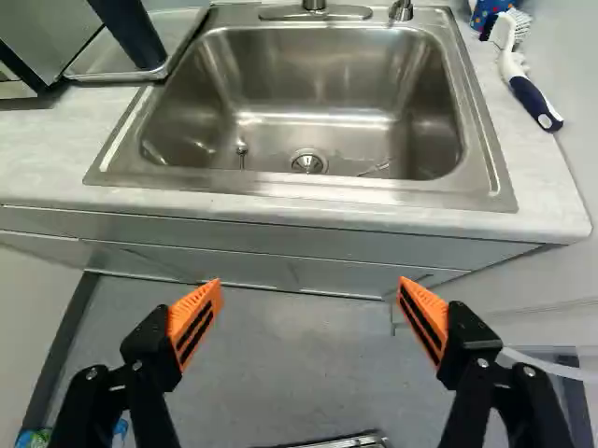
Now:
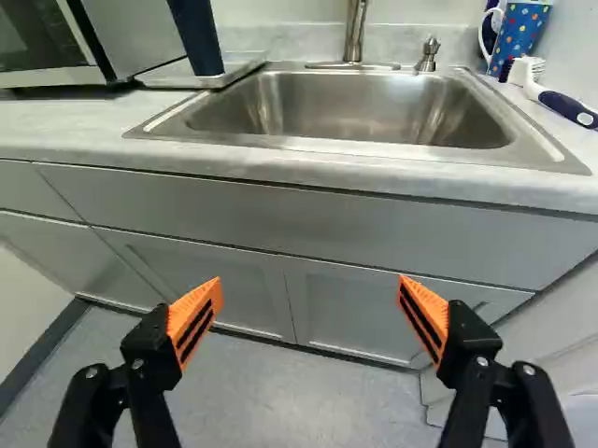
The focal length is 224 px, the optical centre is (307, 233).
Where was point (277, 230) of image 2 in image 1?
[255, 243]
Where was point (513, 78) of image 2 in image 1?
[495, 37]
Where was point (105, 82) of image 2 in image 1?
[35, 95]
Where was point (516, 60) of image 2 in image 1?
[500, 16]
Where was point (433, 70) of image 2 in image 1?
[409, 18]
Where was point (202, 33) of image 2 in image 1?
[124, 9]
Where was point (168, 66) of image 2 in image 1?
[94, 44]
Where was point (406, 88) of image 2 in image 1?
[378, 45]
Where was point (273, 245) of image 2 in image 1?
[253, 249]
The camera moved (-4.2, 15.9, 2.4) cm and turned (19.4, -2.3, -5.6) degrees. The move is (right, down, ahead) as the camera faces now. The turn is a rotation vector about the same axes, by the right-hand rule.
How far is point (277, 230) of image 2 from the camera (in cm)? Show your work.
Match in image 1: (255, 243)
Lens distortion: small
Without the rotation = (255, 243) rotated by (-19.4, 2.3, 5.6) degrees = (256, 317)
Shift in y = 317 - 230 = 87 px
Pixels from centre = 317 - 233 = 84 px
Depth = (focal length * move down - pixels from centre * move ahead) / shift = (224 * 15.9 - 84 * 2.4) / 87 = (3561.6 - 201.6) / 87 = 3360 / 87 = 38.6 cm
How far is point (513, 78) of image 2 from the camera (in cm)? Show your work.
Match in image 1: (495, 37)
Lens distortion: too large to triangulate
Depth ≈ 48.9 cm
